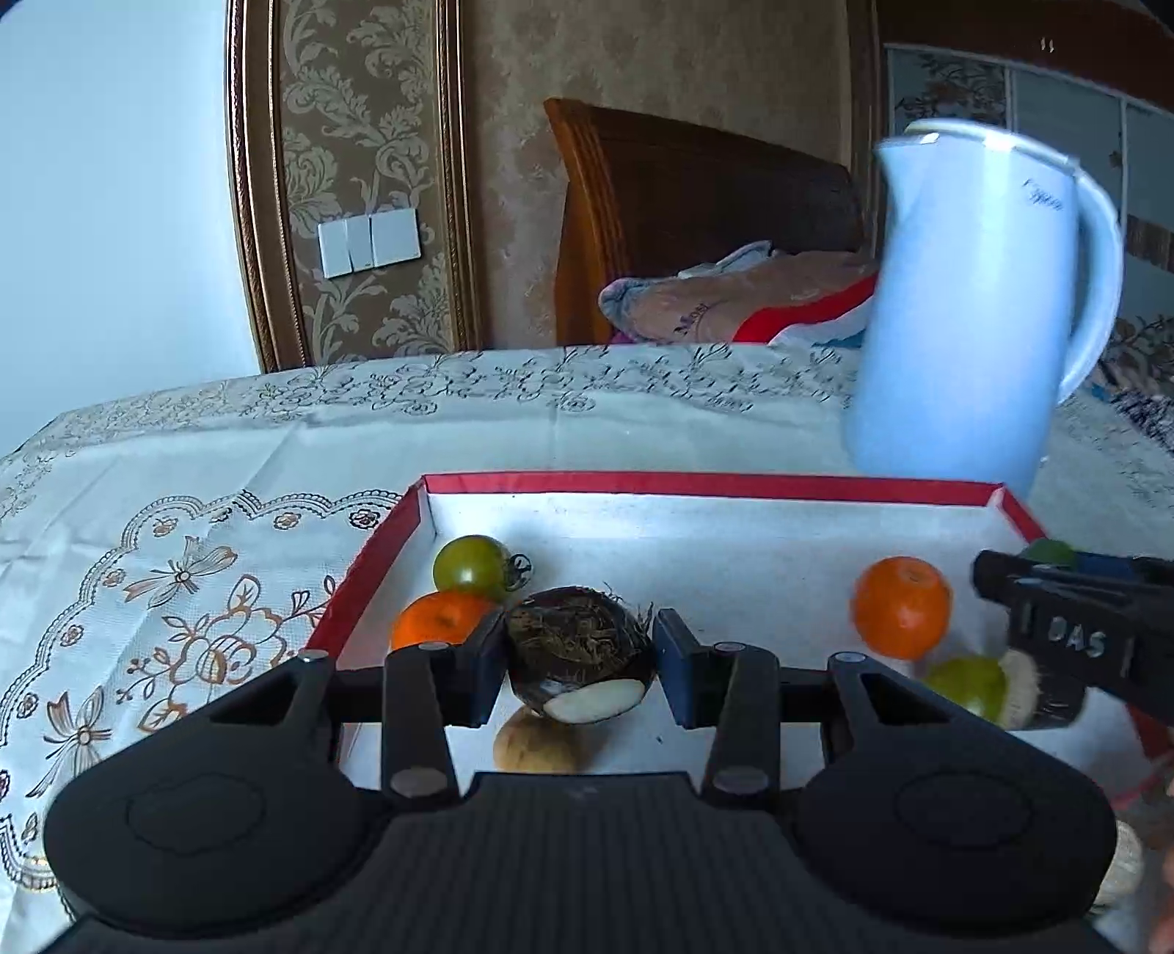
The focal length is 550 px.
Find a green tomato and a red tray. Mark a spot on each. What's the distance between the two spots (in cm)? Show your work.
Green tomato: pixel (470, 563), depth ≈ 21.4 cm
Red tray: pixel (704, 485), depth ≈ 25.8 cm
Gap in the image plane ≈ 10.7 cm
Depth gap = 25.8 − 21.4 = 4.4 cm
Total distance = √(gap in the image plane² + depth gap²) = √(10.7² + 4.4²) = 11.6 cm
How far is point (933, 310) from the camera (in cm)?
25.6
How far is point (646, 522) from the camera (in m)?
0.264
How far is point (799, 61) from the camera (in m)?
1.539
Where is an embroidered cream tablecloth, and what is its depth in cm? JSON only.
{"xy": [184, 573], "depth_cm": 24.4}
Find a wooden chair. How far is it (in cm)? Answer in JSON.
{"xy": [696, 213], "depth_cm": 123.1}
